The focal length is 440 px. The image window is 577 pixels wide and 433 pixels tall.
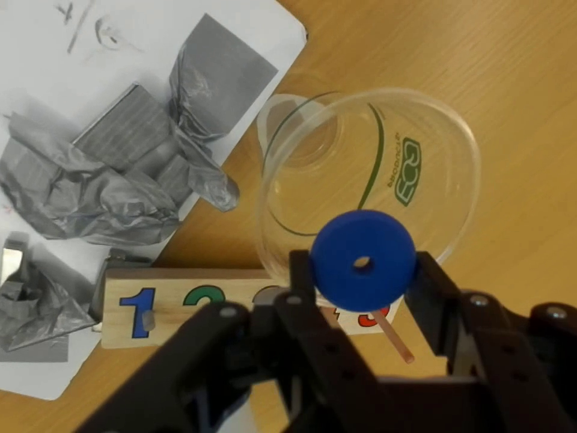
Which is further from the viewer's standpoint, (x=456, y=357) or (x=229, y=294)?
(x=229, y=294)

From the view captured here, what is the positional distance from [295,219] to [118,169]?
117 millimetres

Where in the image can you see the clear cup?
(446, 174)

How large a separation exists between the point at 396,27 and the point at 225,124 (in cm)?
11.0

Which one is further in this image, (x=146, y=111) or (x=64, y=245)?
(x=64, y=245)

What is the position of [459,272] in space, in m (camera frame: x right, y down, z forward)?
(0.139, 0.045, 0.360)

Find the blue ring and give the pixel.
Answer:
(359, 240)

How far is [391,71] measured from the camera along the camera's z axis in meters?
0.26

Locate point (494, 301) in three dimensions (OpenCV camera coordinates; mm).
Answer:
(59, 24, 128)

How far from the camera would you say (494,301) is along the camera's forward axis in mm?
128

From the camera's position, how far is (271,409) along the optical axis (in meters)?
0.39

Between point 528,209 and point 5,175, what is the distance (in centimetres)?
35.4

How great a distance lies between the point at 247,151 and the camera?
0.26m

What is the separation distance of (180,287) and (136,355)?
3.42 inches

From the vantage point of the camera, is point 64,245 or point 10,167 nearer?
point 10,167

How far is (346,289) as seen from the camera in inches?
6.12

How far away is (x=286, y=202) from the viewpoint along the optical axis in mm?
289

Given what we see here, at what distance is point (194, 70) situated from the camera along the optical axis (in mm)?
229

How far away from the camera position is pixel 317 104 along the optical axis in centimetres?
25.8
